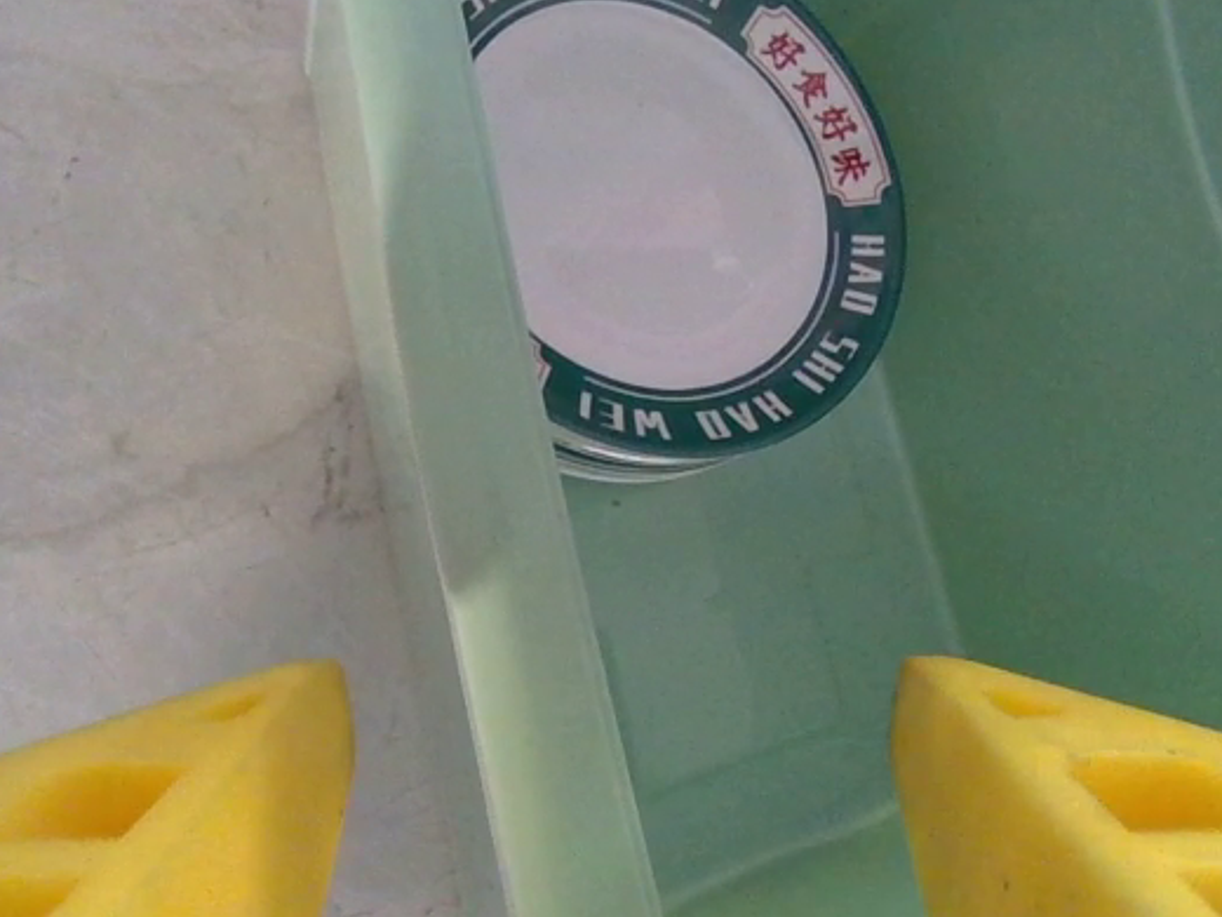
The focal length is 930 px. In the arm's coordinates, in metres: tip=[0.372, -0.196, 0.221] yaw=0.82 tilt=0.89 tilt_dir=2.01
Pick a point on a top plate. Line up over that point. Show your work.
Top plate: at (675, 193)
Going straight down, the gripper lands at: (591, 709)
Error right in the image ≈ 0.089 m
Error up in the image ≈ 0.158 m
Image right, in the arm's axes = (cos(yaw), sin(yaw)) = (cos(0.82), sin(0.82)) = (0.682, 0.731)
Image up, in the arm's axes = (-sin(yaw), cos(yaw)) = (-0.731, 0.682)
Move = error right × image right + error up × image up = 0.089 × (0.682, 0.731) + 0.158 × (-0.731, 0.682) = (-0.055, 0.173) m
Goal = tip + move = (0.372, -0.196) + (-0.055, 0.173) = (0.317, -0.023) m
Length of the move = √((-0.055)² + 0.173²) = 0.182 m
Lined up to begin with (within 0.02 m)? 0.182 ≥ 0.02, so no
